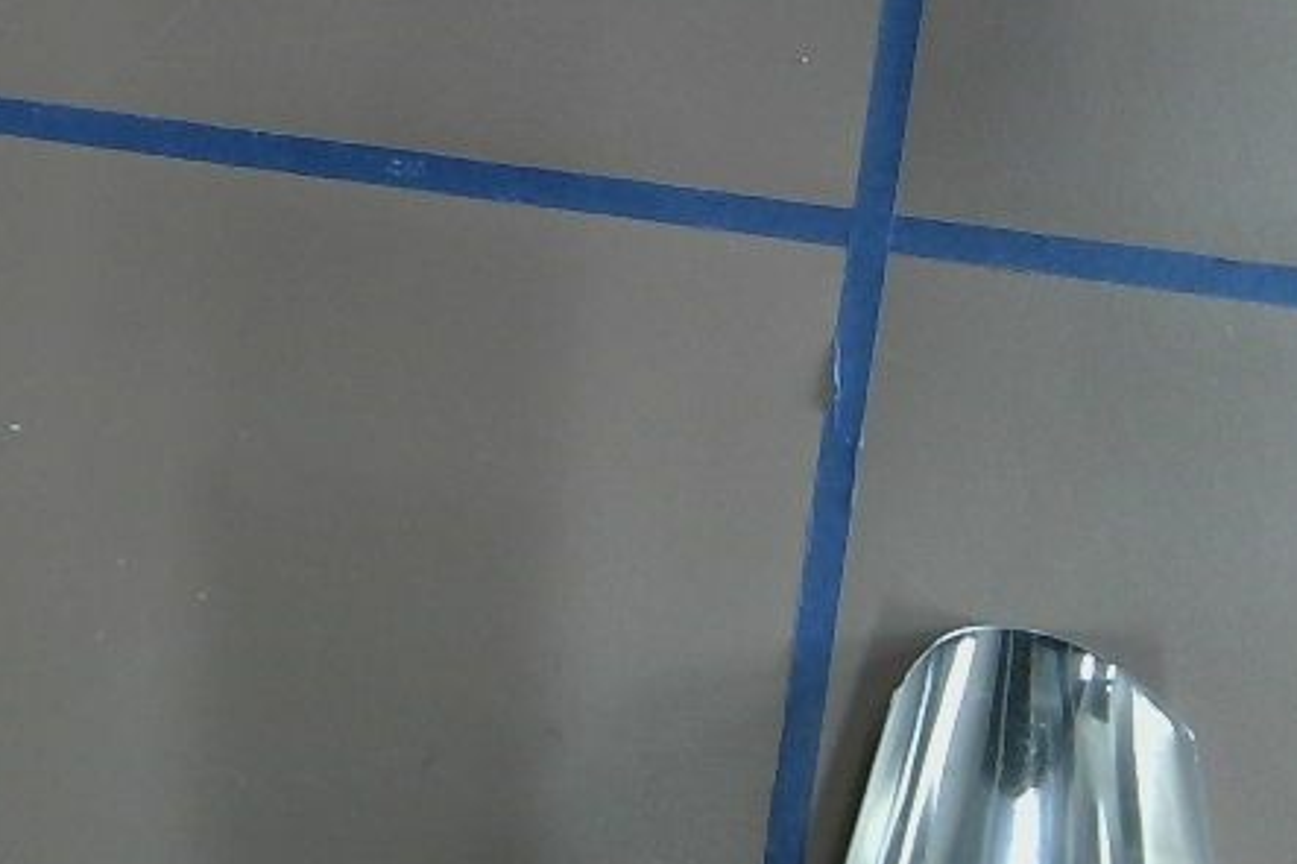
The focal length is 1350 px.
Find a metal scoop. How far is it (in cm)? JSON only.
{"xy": [1023, 798], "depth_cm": 32.7}
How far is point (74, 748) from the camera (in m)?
0.35
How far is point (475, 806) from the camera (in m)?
0.35
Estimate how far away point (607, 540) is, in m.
0.35
